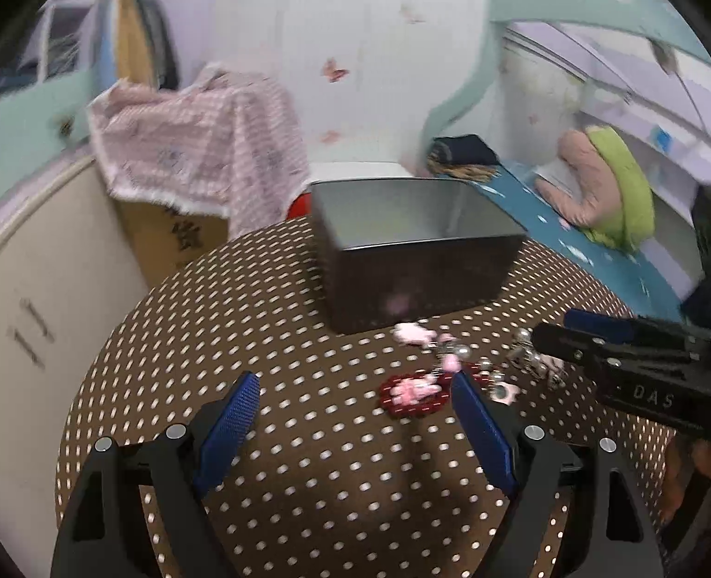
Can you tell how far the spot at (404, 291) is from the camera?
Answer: About 17.6 cm from the camera.
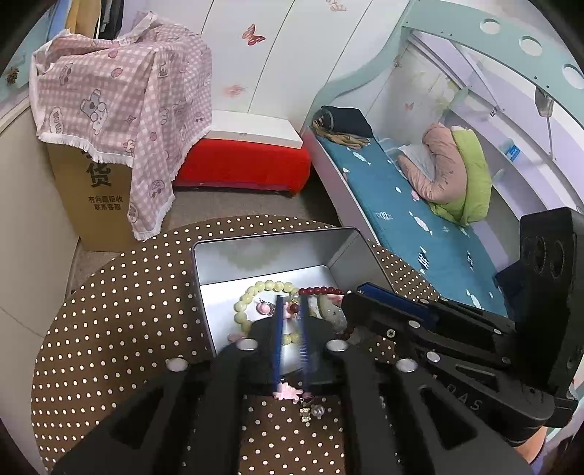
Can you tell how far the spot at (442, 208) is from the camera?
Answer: About 117.5 cm from the camera.
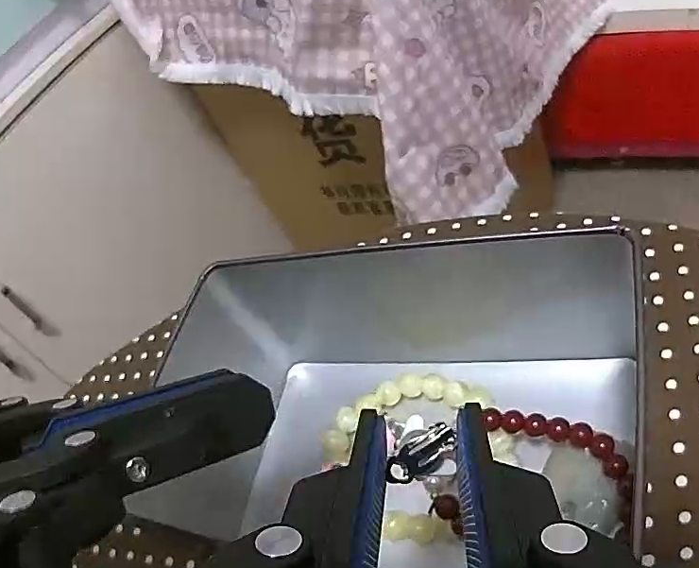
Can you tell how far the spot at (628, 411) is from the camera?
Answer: About 17.3 cm from the camera.
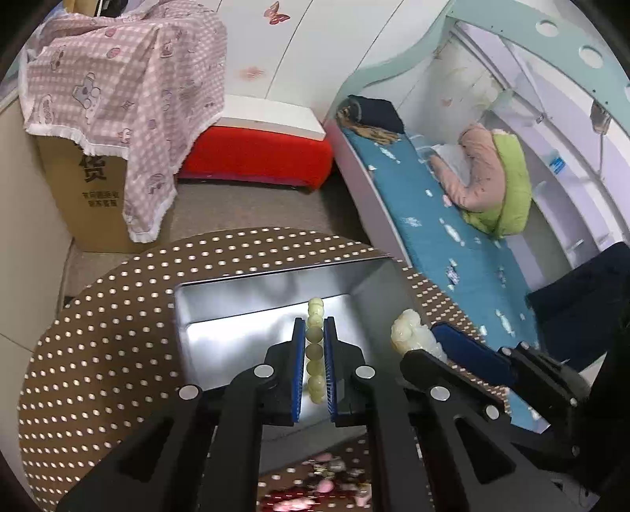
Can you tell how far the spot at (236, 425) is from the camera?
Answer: About 5.2 cm from the camera.
